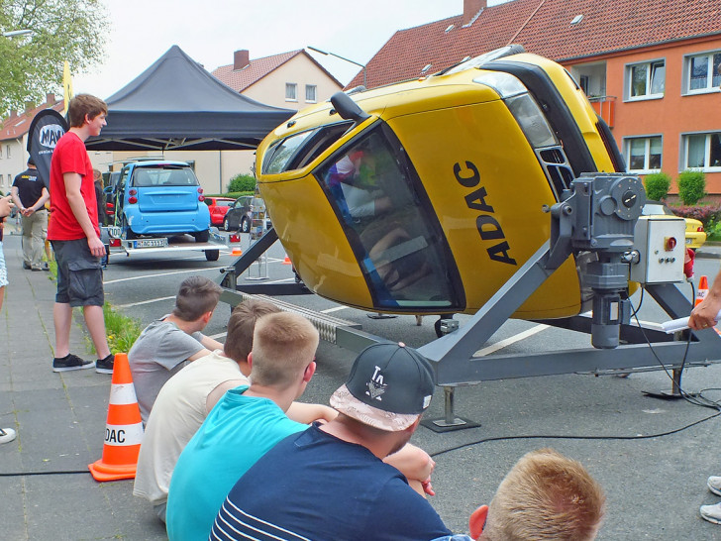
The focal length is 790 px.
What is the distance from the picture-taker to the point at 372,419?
195 centimetres

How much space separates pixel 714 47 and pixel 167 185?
861 inches

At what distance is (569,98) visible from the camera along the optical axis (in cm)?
497

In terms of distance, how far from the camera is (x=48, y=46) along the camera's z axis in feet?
128

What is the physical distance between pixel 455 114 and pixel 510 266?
1095mm

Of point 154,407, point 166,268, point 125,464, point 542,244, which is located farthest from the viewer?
point 166,268

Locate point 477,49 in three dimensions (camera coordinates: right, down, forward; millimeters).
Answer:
(5892, -11112, 39500)

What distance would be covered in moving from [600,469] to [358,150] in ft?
8.90

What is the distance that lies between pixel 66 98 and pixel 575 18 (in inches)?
1161

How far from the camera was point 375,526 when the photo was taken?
180cm

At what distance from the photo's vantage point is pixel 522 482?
168 centimetres

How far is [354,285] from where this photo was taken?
607 cm

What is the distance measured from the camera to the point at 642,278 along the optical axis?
5.01 metres

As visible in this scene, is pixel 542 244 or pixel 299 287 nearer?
pixel 542 244

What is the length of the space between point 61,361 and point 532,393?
3623 mm

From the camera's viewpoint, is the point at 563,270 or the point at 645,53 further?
the point at 645,53

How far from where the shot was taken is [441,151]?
5.26 meters

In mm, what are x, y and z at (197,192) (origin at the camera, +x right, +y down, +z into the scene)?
(-3452, -1647, 16672)

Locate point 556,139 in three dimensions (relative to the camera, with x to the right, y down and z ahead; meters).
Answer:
(1.24, -0.83, 5.00)

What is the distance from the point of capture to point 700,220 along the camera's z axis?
2395 centimetres

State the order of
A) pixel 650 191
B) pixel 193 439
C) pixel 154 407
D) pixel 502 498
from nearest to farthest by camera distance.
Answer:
pixel 502 498, pixel 193 439, pixel 154 407, pixel 650 191

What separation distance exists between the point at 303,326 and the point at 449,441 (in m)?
2.35

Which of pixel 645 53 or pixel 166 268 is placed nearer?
pixel 166 268
